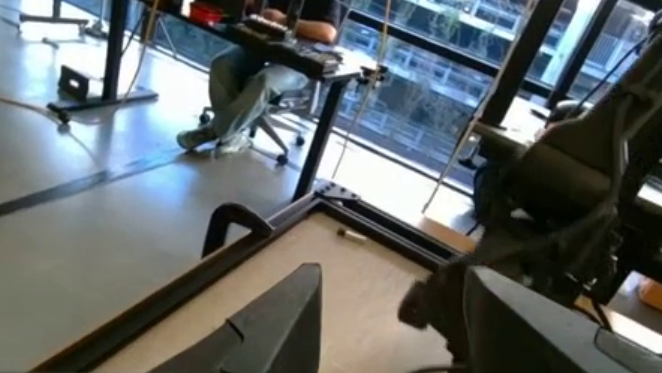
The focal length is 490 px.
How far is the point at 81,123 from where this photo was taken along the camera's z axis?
2.627 meters

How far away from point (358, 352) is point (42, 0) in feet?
14.308

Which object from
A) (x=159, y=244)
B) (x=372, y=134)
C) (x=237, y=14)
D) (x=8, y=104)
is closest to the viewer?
(x=159, y=244)

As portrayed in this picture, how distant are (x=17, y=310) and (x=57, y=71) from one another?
7.124ft

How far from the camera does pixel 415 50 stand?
325.6 cm

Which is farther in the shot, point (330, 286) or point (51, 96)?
point (51, 96)

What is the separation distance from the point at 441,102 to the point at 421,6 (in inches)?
24.90

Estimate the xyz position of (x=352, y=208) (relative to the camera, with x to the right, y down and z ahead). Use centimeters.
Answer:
(3.5, 3.6, 77.6)

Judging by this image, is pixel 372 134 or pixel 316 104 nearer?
pixel 316 104

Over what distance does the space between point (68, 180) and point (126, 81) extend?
1261mm

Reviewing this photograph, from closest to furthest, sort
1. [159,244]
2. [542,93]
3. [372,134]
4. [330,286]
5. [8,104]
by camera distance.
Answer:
[330,286], [159,244], [8,104], [542,93], [372,134]

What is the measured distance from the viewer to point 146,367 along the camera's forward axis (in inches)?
16.14

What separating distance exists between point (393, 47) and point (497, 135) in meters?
2.474

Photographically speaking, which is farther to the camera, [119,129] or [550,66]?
[550,66]

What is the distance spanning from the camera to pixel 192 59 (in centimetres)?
364.8

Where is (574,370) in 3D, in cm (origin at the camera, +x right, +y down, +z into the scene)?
(3.0, 2.3, 5.9)

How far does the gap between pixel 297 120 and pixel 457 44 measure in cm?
115.5

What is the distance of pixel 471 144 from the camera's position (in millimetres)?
1082

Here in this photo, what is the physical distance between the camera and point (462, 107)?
128.20 inches

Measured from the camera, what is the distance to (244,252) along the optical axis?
586 millimetres

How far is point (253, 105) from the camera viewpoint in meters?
2.568

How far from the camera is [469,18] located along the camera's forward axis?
122.66 inches

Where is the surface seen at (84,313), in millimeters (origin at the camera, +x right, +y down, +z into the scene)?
(-770, 398, 1503)
